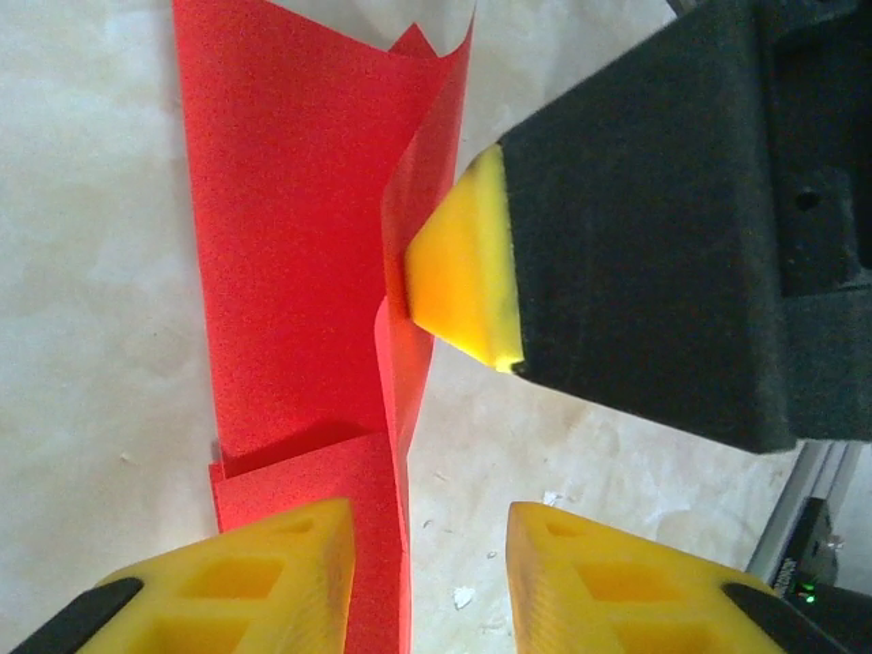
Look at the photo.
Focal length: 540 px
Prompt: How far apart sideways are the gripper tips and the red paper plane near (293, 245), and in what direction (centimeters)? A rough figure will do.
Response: Maybe 3cm to the left.

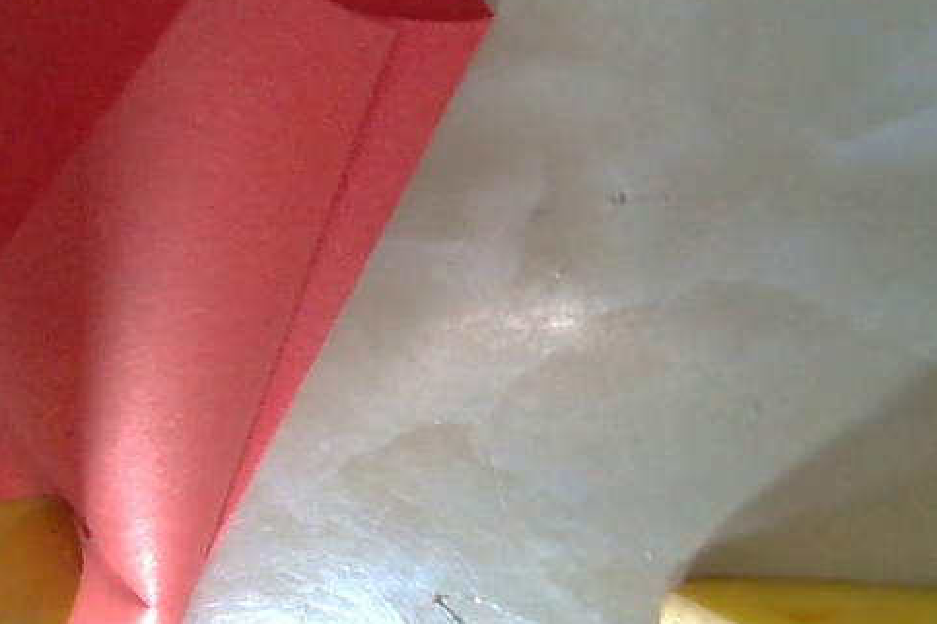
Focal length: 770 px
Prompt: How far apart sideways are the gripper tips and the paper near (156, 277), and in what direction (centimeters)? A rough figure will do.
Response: Maybe 3cm to the left.

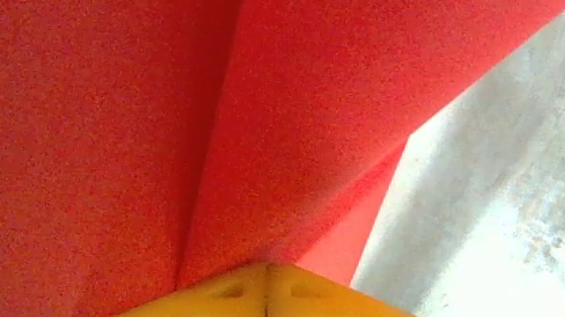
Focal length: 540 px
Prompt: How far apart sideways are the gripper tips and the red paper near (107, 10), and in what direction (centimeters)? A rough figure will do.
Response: Maybe 2cm to the left.

